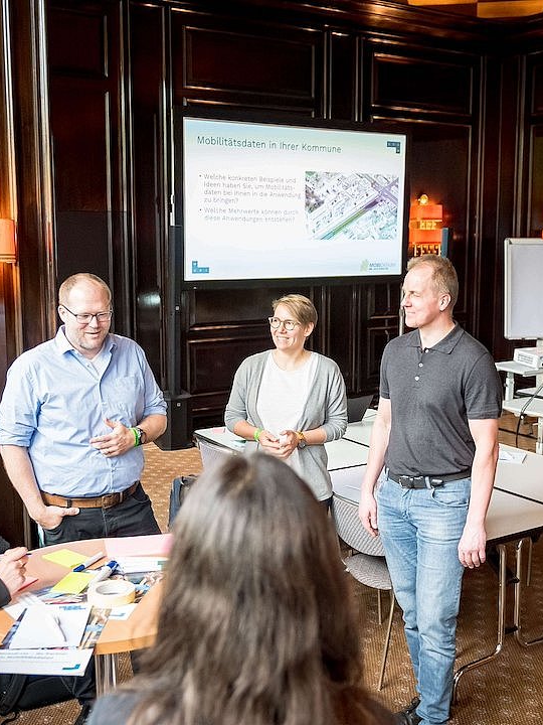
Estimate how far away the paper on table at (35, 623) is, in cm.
212.9
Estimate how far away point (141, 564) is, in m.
2.564
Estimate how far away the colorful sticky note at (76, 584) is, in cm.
241.4
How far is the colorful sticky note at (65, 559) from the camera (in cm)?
261.9
